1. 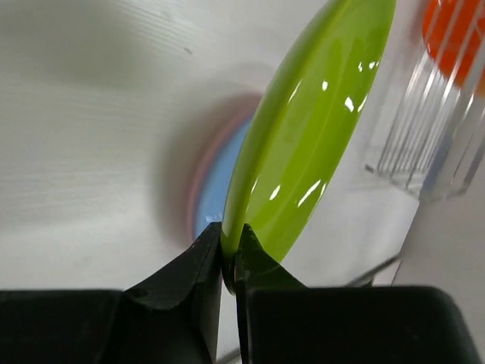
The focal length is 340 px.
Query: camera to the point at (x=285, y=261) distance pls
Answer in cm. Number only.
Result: 49.3
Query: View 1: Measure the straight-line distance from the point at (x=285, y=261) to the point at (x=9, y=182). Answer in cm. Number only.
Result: 37.7
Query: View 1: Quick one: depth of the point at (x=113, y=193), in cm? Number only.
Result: 25.3
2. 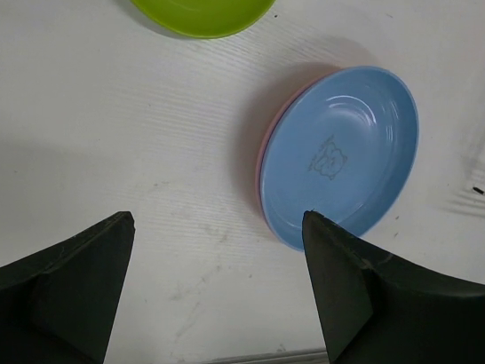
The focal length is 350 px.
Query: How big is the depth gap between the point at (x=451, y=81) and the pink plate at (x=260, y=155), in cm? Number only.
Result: 11.0
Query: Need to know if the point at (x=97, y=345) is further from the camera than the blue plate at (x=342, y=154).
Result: nope
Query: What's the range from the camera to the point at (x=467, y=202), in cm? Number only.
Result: 52.7
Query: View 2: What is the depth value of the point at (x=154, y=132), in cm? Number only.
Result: 29.5
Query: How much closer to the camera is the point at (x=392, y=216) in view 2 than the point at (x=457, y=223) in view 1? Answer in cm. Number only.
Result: 43.2
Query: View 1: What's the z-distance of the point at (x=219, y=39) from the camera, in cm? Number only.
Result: 27.0
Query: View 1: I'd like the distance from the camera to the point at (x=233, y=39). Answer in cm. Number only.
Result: 27.9
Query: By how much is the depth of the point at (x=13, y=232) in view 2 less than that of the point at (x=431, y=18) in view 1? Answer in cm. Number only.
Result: 20.8
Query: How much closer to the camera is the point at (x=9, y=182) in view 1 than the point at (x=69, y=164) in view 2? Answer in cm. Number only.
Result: 7.4
